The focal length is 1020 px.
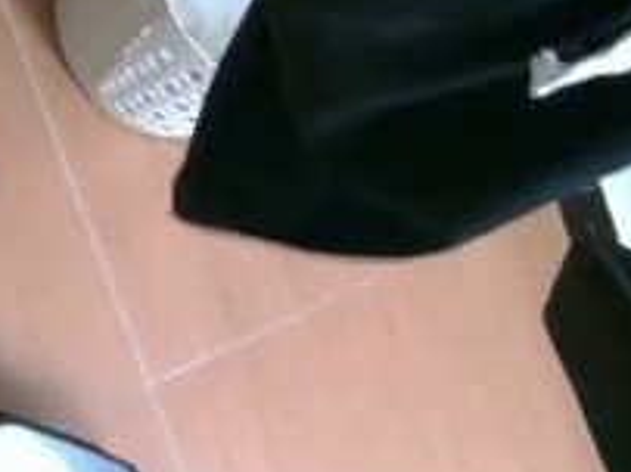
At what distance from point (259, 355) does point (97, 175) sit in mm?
334

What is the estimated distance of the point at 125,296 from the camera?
4.273 ft

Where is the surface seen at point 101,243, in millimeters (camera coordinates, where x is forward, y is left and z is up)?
(1295, 280, -9)

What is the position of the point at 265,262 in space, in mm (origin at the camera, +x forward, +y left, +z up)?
(1445, 75, -38)

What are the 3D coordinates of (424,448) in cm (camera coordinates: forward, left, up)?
(154.1, -15.4, -31.7)

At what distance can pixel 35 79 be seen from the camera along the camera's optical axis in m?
1.285

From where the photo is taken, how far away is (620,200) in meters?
1.770

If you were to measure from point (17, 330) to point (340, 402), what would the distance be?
0.493 metres

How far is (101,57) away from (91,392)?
1.371 ft

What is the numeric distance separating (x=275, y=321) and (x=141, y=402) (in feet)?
0.777

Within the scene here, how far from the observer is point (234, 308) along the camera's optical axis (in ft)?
4.575

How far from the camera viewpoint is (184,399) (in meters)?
1.326

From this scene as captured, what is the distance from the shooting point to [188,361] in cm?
133.8

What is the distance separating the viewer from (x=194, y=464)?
4.322 ft

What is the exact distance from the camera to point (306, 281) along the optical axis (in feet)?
4.839

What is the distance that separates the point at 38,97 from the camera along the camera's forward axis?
128.3 cm
